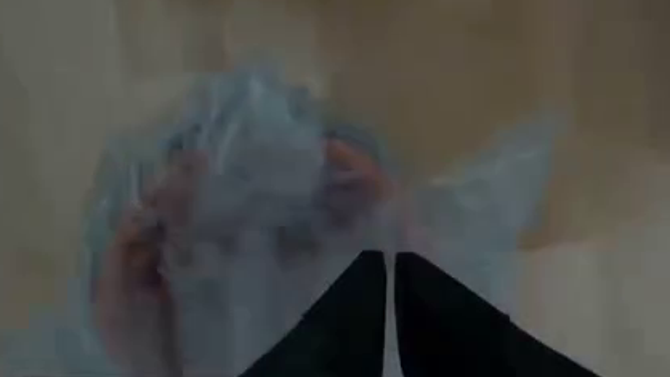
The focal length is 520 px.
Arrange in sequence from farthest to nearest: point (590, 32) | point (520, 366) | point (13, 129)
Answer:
point (590, 32) > point (13, 129) > point (520, 366)

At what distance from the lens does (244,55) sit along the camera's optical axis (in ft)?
0.773

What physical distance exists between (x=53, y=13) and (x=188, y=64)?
0.060m

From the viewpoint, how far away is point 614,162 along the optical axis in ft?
0.891

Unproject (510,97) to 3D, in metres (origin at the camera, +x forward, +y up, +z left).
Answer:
(0.260, 0.046, -0.088)

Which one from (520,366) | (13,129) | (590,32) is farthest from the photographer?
(590,32)

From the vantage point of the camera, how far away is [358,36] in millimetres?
245

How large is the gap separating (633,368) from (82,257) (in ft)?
0.926

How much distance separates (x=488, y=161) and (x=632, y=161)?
8.3 cm

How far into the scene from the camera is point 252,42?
23.6 cm

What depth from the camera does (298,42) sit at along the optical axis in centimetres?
24.0

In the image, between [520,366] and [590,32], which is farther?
[590,32]

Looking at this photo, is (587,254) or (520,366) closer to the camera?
(520,366)

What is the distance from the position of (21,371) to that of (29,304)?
0.095 ft

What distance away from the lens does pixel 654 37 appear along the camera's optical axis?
27.5cm

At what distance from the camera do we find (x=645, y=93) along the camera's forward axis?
274 millimetres

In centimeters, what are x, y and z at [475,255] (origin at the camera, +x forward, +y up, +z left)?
(25.8, -3.3, -7.0)

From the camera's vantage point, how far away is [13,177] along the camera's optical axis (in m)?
0.219

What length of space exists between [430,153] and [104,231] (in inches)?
6.01

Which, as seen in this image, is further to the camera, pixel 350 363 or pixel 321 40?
pixel 321 40

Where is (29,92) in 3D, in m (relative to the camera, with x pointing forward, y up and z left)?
(0.220, 0.041, 0.130)

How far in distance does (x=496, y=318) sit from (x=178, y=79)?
0.195m

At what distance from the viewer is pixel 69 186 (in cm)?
22.4
